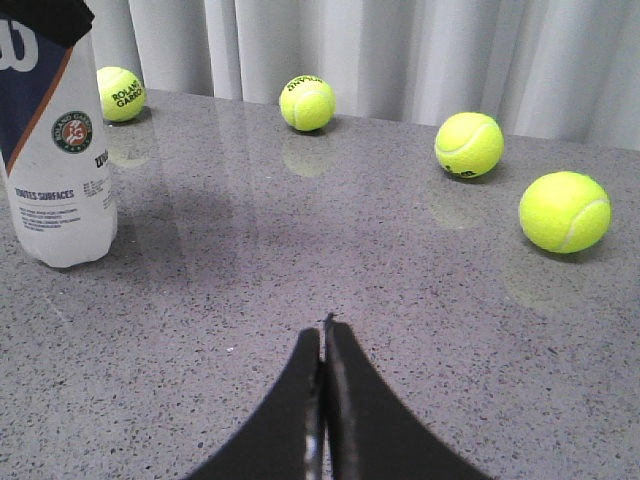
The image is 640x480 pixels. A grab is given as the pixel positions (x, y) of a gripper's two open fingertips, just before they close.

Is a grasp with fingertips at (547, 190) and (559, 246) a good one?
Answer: Yes

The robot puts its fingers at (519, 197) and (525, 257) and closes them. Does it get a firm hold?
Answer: No

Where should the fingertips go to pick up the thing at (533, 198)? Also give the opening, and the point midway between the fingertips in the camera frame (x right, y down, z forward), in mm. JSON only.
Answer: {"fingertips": [[513, 208], [617, 222]], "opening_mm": 79, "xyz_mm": [203, -11, 407]}

